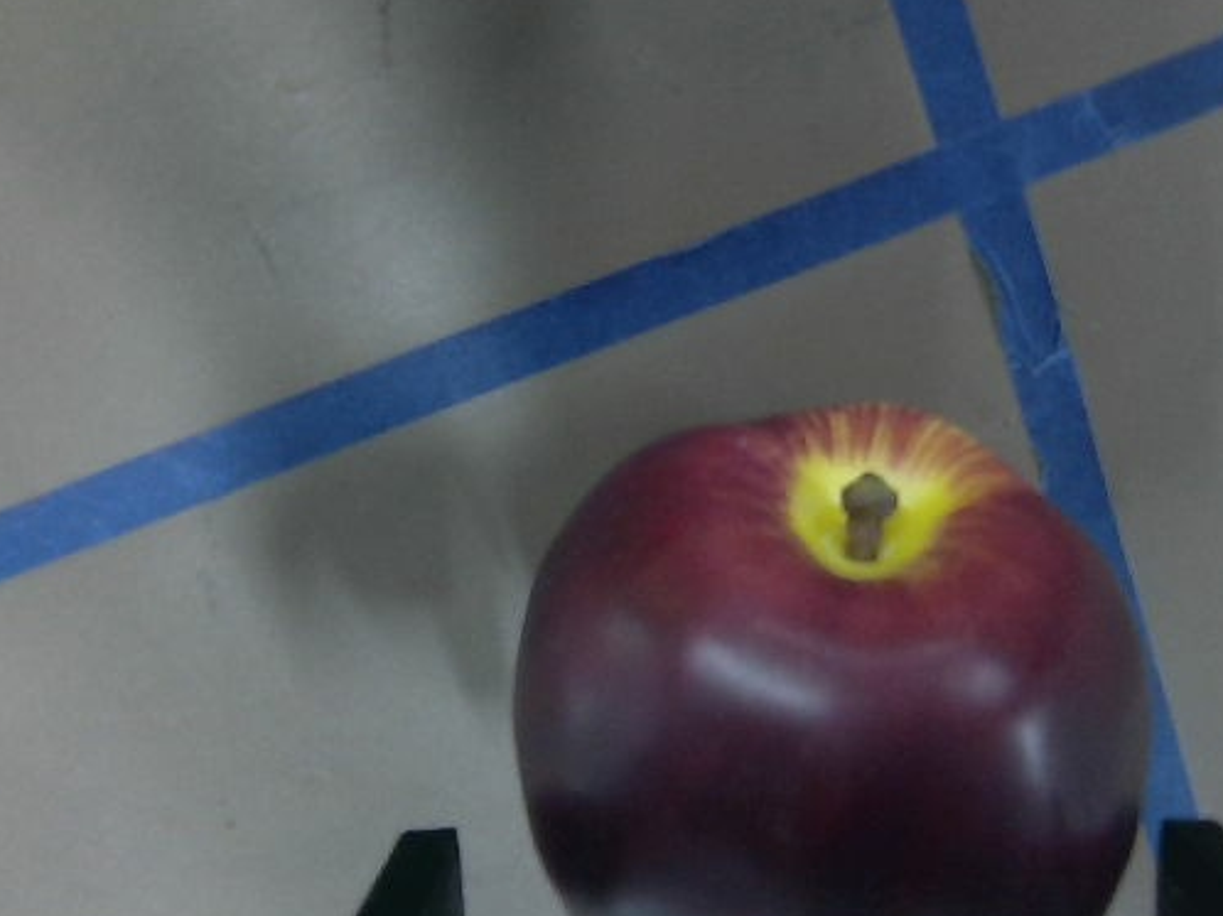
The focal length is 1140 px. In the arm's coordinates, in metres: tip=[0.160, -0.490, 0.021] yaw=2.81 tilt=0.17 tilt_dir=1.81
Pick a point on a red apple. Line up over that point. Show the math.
Red apple: at (836, 701)
Where the gripper would land: (774, 745)
Error right in the picture ≈ -0.001 m
Error up in the picture ≈ 0.040 m
Picture right, in the arm's axes = (cos(yaw), sin(yaw)) = (cos(2.81), sin(2.81)) = (-0.946, 0.326)
Picture up, in the arm's axes = (-sin(yaw), cos(yaw)) = (-0.326, -0.946)
Move = error right × picture right + error up × picture up = -0.001 × (-0.946, 0.326) + 0.040 × (-0.326, -0.946) = (-0.012, -0.038) m
New position = tip + move = (0.160, -0.490) + (-0.012, -0.038) = (0.148, -0.528) m
Length of the move = √((-0.012)² + (-0.038)²) = 0.040 m
Lined up before the move (within 0.02 m)? 0.040 ≥ 0.02, so no
